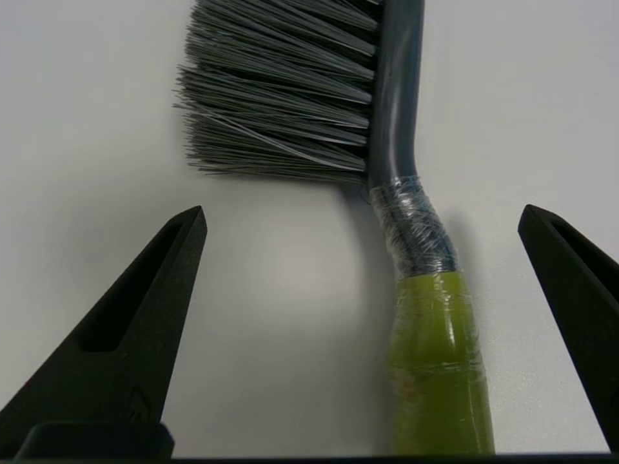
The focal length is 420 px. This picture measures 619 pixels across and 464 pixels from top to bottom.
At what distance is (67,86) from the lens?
0.600ft

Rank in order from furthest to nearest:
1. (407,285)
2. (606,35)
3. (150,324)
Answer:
(606,35), (407,285), (150,324)

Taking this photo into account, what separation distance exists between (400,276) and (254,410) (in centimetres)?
6.8

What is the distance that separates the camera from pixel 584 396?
0.132 meters

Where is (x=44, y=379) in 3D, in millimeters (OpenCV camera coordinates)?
(-42, 24, 69)

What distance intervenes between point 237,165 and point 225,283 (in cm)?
4.3

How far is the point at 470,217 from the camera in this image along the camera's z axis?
0.151 meters

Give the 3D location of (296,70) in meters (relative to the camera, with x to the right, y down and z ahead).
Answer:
(-0.004, -0.049, 0.128)

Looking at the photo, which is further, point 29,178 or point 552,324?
point 29,178

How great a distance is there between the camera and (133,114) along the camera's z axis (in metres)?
0.176

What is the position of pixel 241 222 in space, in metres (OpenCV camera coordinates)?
(-0.025, -0.003, 0.159)

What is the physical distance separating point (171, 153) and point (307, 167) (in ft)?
0.214

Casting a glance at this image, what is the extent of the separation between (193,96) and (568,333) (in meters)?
0.121

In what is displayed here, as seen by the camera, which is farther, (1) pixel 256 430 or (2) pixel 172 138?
(2) pixel 172 138

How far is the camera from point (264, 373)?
144 mm

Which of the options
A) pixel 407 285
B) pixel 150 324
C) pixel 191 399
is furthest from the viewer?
pixel 191 399

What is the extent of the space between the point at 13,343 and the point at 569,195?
0.211 meters

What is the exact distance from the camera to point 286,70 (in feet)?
0.418

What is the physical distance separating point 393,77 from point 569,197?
0.084m

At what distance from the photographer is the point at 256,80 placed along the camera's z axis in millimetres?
129

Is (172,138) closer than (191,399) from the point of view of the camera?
No

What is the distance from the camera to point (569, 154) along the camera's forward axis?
154 millimetres

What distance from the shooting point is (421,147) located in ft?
0.526
